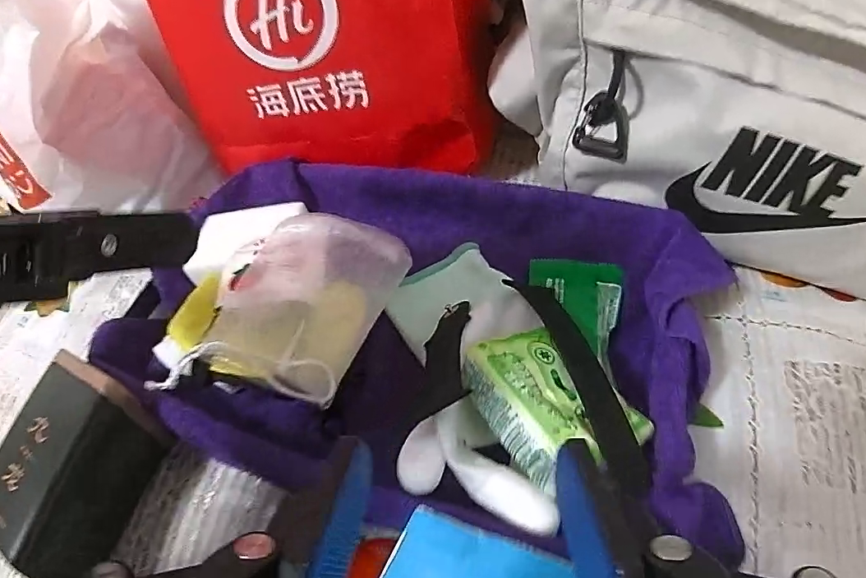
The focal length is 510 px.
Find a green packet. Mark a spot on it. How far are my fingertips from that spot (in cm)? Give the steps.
Where the fingertips would meet: at (466, 461), depth: about 12.9 cm
Green packet: at (522, 391), depth: about 19.8 cm
Forward = object depth - fingertip depth = 19.8 - 12.9 = 6.9 cm
Right of the fingertips: about 2.3 cm
Down from the fingertips: about -0.9 cm
Distance = sqrt(forward^2 + right^2 + down^2) = sqrt(6.9^2 + 2.3^2 + (-0.9)^2) = 7.3 cm
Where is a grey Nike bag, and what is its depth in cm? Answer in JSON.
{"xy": [823, 142], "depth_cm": 21.3}
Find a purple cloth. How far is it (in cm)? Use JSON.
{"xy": [646, 372], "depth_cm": 24.2}
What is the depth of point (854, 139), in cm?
20.6
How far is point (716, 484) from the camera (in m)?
0.210
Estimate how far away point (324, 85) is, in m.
0.311
